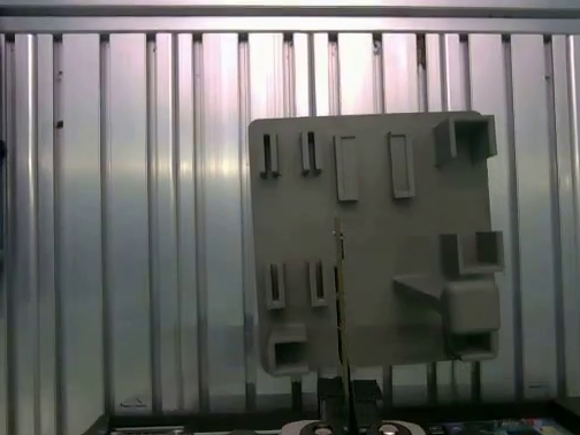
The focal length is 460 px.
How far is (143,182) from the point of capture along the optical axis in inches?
15.73

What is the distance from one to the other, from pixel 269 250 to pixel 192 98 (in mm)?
149

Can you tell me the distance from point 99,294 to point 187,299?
74 mm

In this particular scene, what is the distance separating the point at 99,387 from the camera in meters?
0.390

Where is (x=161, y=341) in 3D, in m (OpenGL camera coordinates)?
(-0.109, -0.105, -0.392)

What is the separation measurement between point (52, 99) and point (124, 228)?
129mm

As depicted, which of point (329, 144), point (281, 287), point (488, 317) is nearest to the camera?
point (488, 317)

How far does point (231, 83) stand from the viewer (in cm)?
40.4

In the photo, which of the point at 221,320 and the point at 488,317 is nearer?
the point at 488,317

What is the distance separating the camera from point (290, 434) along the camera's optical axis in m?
0.115

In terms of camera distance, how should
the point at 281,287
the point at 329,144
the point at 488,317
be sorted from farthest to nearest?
1. the point at 329,144
2. the point at 281,287
3. the point at 488,317

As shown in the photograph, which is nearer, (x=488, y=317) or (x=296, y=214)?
(x=488, y=317)

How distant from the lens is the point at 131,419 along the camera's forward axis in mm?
386

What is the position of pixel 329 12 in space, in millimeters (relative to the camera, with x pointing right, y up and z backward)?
(36, 185, -410)

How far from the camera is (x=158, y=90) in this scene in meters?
0.405

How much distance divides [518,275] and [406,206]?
0.395 feet

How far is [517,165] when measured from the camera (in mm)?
399

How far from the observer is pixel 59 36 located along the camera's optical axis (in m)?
0.408

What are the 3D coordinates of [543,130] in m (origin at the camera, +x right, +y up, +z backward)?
(0.231, 0.079, -0.401)

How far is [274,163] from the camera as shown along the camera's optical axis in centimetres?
37.2

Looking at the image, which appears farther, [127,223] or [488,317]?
[127,223]

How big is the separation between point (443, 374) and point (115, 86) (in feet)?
1.249

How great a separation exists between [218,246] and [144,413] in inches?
6.05
